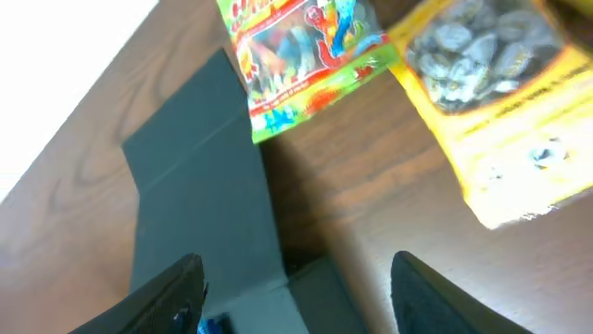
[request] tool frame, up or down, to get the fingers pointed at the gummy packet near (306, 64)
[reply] It's up in the gripper's frame.
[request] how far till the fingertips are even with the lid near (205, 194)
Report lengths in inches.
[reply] About 7.5 in, forward only.
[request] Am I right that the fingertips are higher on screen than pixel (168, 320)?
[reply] Yes.
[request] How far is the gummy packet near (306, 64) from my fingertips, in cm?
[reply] Something like 20.5 cm.
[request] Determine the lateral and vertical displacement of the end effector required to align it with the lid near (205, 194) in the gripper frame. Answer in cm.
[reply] It's 9.0 cm left and 8.0 cm down in the gripper's frame.
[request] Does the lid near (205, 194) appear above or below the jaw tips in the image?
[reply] In the image, the lid near (205, 194) is above the jaw tips.
